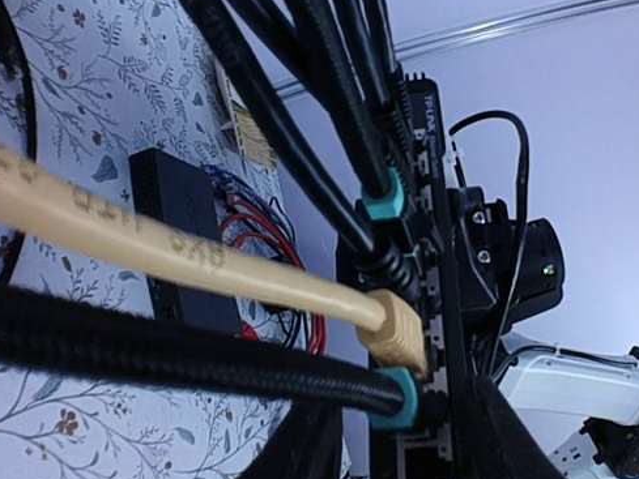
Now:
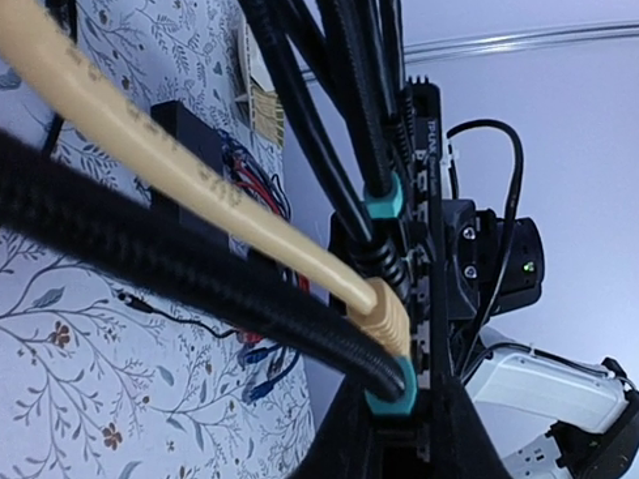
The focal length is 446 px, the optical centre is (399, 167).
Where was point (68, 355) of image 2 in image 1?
[79, 441]
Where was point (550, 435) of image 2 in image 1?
[584, 432]
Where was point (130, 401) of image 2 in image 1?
[151, 471]
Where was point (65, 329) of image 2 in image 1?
[72, 415]
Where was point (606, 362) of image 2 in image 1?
[634, 351]
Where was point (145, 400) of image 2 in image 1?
[167, 465]
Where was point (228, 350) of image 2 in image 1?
hidden
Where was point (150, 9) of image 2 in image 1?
[114, 53]
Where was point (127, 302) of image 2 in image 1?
hidden
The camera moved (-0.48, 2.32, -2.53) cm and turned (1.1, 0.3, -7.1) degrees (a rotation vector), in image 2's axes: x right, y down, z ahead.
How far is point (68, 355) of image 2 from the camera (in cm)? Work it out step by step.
Same point in image 1: (79, 441)
Lens distortion: too large to triangulate
Estimated depth ≈ 18.8 cm
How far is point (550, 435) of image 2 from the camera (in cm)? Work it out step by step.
Same point in image 1: (584, 432)
Lens distortion: too large to triangulate
Estimated depth ≈ 42.1 cm
